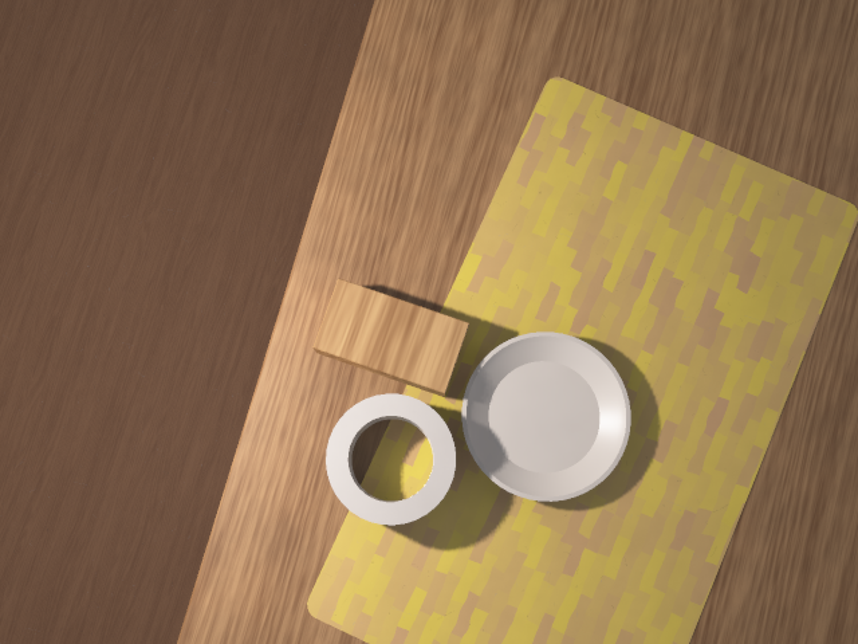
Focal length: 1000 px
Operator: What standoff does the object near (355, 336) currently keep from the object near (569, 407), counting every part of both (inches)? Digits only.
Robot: 0.6
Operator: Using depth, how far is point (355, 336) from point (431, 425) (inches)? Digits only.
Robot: 4.2
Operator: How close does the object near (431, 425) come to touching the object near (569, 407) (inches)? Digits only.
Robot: 0.5
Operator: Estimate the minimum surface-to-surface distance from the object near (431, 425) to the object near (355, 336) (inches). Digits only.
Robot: 0.5
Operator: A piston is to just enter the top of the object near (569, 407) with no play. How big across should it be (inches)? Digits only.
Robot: 5.8
